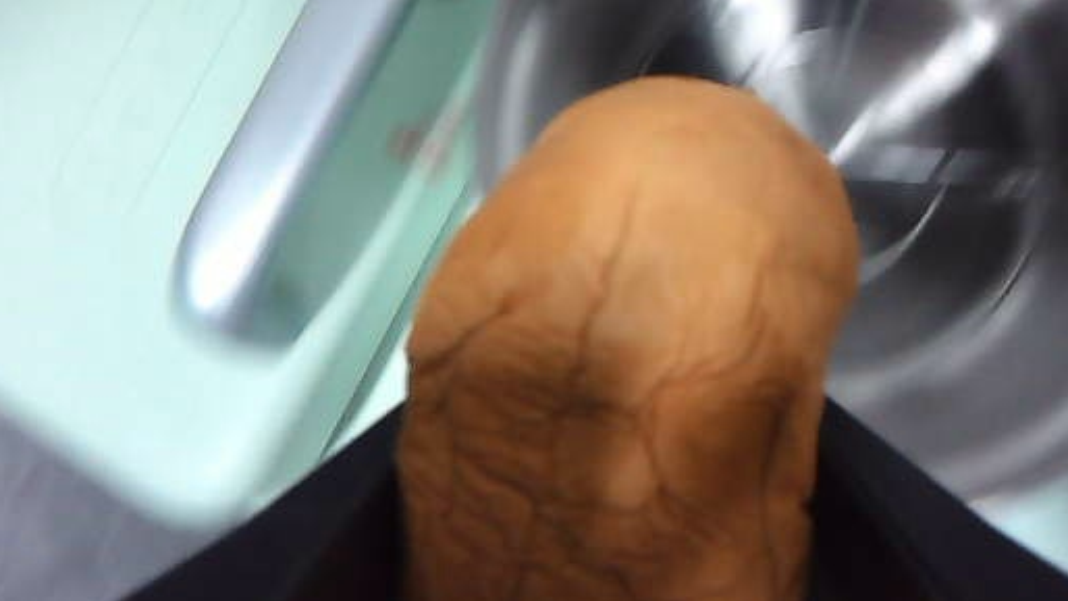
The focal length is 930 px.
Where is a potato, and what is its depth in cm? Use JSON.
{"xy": [628, 387], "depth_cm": 8.8}
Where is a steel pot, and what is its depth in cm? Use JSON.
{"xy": [960, 115], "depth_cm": 22.6}
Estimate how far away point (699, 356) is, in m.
0.088
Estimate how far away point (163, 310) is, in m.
0.255
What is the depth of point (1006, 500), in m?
0.182
